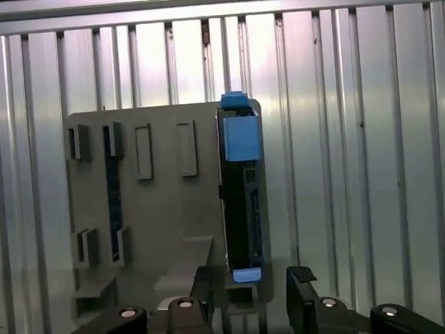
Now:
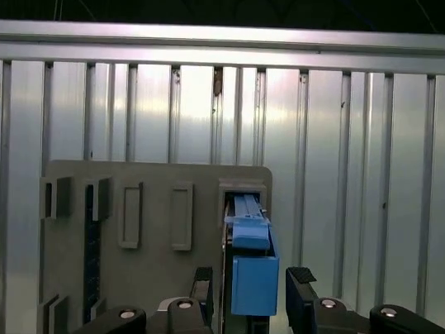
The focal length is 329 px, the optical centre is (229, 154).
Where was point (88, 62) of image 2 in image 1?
[93, 28]
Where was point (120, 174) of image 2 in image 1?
[129, 118]
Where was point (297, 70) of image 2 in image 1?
[272, 15]
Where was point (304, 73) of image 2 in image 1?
[279, 17]
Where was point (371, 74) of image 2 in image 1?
[337, 11]
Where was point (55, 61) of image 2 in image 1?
[65, 30]
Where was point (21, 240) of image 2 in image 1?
[52, 186]
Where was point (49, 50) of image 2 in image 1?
[59, 21]
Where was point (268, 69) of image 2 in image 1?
[247, 17]
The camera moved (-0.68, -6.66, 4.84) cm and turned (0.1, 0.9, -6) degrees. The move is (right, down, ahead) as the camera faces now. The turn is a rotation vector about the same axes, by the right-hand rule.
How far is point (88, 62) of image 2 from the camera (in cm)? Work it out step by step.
Match in image 1: (93, 28)
Lens distortion: small
Without the rotation = (93, 28) rotated by (-0.1, -0.9, 6) degrees = (101, 14)
Parallax in y = 14 - 62 = -48 px
Pixels from centre = 14 - 154 = -140 px
Depth = (focal length * move down - pixels from centre * move ahead) / parallax = (329 * (-6.66) - (-140) * 4.84) / (-48) = (-2191.14 - (-677.6)) / (-48) = -1513.54 / (-48) = 31.5 cm
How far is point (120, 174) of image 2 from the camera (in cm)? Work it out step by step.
Match in image 1: (129, 118)
Lens distortion: small
Without the rotation = (129, 118) rotated by (-0.1, -0.9, 6) degrees = (128, 108)
Parallax in y = 108 - 174 = -66 px
Pixels from centre = 108 - 154 = -46 px
Depth = (focal length * move down - pixels from centre * move ahead) / parallax = (329 * (-6.66) - (-46) * 4.84) / (-66) = (-2191.14 - (-222.64)) / (-66) = -1968.5 / (-66) = 29.8 cm
